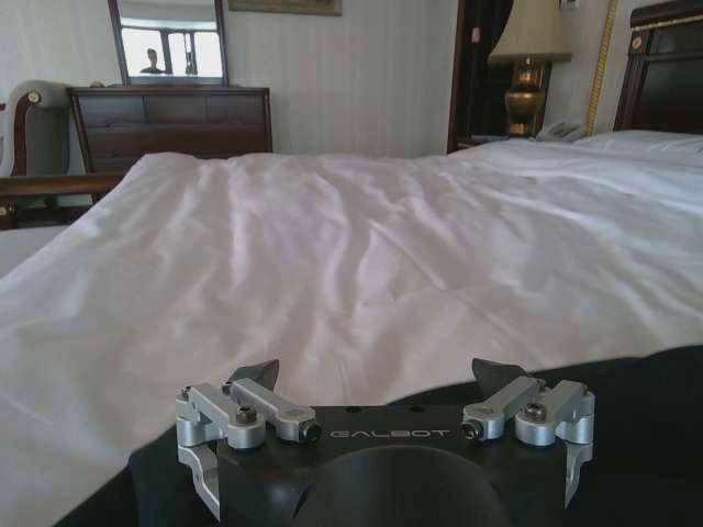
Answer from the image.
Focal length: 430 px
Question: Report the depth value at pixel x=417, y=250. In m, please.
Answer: 0.573 meters.

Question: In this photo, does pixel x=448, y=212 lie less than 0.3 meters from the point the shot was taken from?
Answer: No.

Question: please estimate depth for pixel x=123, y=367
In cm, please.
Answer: 32.8 centimeters.

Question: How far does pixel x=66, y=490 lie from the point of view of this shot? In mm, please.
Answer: 221 millimeters.

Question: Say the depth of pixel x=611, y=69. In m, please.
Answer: 2.128 meters.

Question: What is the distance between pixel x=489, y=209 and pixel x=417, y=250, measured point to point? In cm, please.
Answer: 29.4 centimeters.

